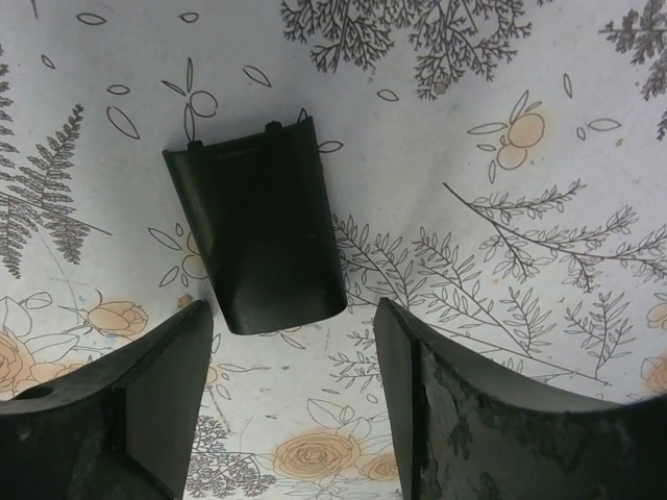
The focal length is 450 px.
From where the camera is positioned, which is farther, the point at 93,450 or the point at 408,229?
the point at 408,229

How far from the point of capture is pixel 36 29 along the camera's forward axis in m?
0.094

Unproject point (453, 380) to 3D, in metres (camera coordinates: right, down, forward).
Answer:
(0.021, 0.023, 0.082)

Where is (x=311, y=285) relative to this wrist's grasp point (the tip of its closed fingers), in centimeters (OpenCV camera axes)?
(0.7, -0.9, -1.5)

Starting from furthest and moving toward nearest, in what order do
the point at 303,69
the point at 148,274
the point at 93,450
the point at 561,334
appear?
the point at 561,334
the point at 148,274
the point at 303,69
the point at 93,450

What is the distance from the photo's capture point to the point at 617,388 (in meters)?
0.208

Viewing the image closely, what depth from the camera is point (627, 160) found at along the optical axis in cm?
13.8

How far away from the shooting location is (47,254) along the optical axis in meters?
0.127

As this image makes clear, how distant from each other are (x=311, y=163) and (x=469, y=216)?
2.14 inches

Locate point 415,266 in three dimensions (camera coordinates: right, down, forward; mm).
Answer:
(26, 5, 150)

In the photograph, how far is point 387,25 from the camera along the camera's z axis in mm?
106

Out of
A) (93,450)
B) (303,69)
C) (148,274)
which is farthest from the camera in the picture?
(148,274)

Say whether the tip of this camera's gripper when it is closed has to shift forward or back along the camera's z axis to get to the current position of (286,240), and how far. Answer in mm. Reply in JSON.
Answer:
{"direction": "back", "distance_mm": 25}

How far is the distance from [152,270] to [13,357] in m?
0.066

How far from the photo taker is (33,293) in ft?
0.439

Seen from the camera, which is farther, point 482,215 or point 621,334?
point 621,334

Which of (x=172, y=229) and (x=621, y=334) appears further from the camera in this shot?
(x=621, y=334)

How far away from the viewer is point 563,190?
0.141 m

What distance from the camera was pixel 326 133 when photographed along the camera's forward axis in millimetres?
119

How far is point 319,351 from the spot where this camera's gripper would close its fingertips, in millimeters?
27

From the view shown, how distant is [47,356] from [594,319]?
202mm

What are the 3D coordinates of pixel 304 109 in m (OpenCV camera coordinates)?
(-0.007, -0.035, 0.114)

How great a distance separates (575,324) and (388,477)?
0.120 m

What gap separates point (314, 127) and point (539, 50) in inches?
2.29

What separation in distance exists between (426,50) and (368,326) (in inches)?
3.65

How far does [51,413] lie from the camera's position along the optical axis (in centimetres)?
5.4

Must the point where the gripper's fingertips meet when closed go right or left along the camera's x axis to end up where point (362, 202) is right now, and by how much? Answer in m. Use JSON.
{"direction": "right", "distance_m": 0.022}
